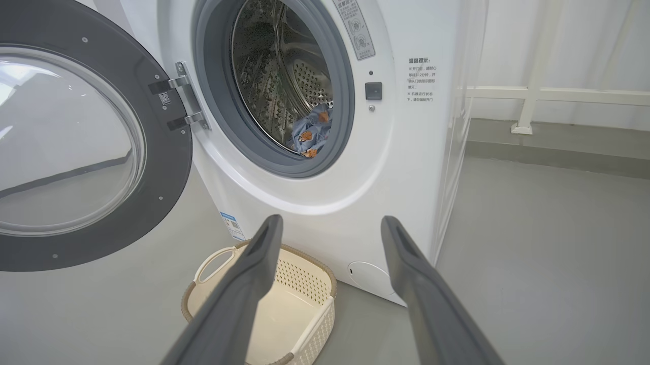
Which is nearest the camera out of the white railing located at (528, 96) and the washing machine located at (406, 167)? washing machine
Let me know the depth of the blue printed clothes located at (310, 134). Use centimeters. 55.2
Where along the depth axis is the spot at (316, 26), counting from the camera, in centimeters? 31.5
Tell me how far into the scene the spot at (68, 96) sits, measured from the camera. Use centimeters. 38.2
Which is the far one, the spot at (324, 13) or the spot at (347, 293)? spot at (347, 293)
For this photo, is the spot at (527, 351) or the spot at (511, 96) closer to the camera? spot at (527, 351)
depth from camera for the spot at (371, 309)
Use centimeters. 57.4
